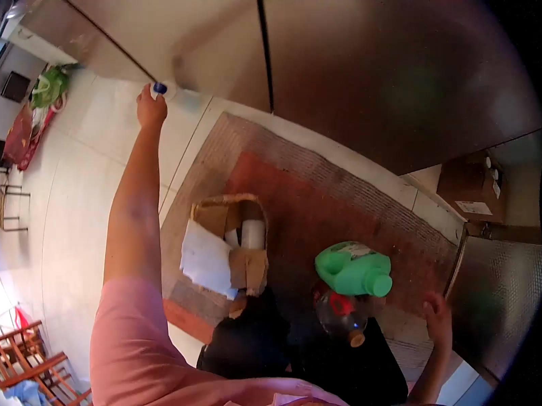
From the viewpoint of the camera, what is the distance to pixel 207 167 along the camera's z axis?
632mm

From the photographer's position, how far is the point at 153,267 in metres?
0.232

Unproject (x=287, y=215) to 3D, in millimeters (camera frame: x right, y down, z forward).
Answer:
(50, 36, 618)

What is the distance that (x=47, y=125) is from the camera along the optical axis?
658mm

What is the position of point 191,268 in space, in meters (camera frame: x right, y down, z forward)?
(-0.174, 0.150, 0.427)

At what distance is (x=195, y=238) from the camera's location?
0.457 meters

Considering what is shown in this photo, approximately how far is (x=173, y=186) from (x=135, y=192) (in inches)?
15.05

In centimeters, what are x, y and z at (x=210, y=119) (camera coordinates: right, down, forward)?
(-19.7, -28.3, 64.3)

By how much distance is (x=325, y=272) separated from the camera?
48.6 centimetres

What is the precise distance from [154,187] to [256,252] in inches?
11.56

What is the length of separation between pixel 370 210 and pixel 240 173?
17.24 inches

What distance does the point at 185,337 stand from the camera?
0.608 meters

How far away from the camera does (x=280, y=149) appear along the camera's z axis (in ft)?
2.049

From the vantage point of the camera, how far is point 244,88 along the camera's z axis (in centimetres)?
62.5

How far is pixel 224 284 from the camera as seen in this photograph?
0.471 meters

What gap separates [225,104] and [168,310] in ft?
2.549

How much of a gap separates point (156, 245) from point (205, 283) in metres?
0.224
